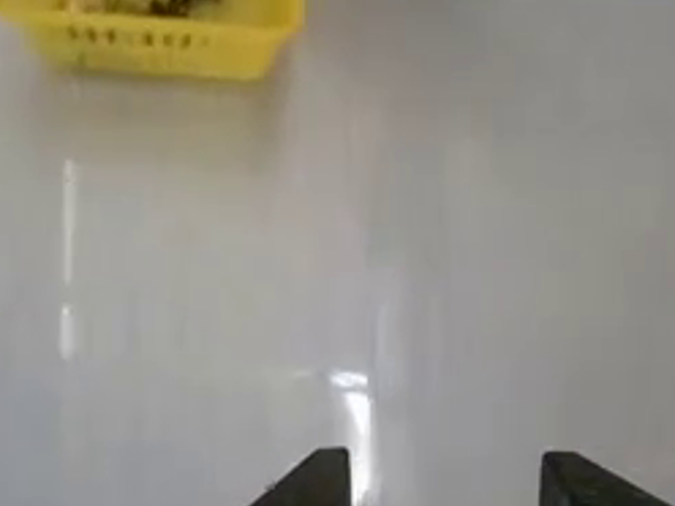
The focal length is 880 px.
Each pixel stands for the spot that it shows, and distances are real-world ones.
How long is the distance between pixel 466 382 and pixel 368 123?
0.390 feet

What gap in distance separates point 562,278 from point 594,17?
0.131 metres

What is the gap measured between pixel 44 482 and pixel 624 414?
230 millimetres

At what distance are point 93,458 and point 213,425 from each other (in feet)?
0.150

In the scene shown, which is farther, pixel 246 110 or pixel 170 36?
pixel 246 110

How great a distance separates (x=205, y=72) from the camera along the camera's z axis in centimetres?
37.3

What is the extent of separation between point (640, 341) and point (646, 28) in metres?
0.153

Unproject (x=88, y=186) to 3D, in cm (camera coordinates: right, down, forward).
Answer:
(-9.9, -2.6, 36.1)

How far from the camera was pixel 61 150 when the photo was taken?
365 mm

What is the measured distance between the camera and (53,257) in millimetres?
350

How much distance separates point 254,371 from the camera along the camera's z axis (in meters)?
0.345

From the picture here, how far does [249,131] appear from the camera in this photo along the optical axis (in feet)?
1.239

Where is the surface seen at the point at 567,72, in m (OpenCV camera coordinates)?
(0.105, -0.082, 0.407)

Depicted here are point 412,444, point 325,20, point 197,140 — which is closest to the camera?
point 412,444

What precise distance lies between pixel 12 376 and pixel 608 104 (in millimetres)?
280

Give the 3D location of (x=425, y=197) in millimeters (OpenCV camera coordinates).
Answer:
(38, -23, 378)

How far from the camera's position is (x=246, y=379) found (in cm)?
34.3

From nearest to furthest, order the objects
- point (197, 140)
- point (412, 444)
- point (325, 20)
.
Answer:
point (412, 444), point (197, 140), point (325, 20)

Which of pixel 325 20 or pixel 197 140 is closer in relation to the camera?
pixel 197 140

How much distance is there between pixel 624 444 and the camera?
353 mm

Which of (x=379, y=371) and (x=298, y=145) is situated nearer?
(x=379, y=371)

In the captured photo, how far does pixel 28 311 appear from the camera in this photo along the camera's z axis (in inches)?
13.45

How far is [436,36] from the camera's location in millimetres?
404
